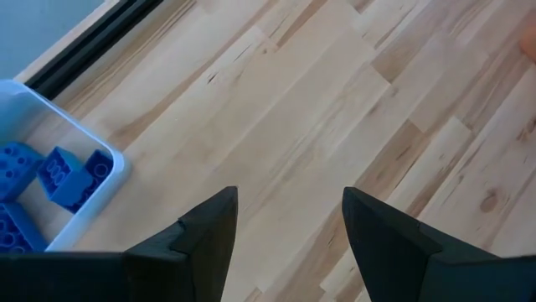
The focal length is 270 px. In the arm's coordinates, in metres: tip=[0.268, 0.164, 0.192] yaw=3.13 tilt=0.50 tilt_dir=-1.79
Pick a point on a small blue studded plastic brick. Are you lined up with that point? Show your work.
Small blue studded plastic brick: pixel (64, 176)
Where the gripper would land: (259, 195)
Error right in the picture ≈ -0.183 m
Error up in the picture ≈ 0.018 m
Picture right, in the arm's axes = (cos(yaw), sin(yaw)) = (cos(3.13), sin(3.13)) = (-1.000, 0.012)
Picture up, in the arm's axes = (-sin(yaw), cos(yaw)) = (-0.012, -1.000)
Move = error right × picture right + error up × picture up = -0.183 × (-1.000, 0.012) + 0.018 × (-0.012, -1.000) = (0.183, -0.020) m
Goal = tip + move = (0.268, 0.164) + (0.183, -0.020) = (0.451, 0.144) m
Length of the move = √(0.183² + (-0.020)²) = 0.184 m
Lined up (within 0.02 m)? 0.184 ≥ 0.02, so no
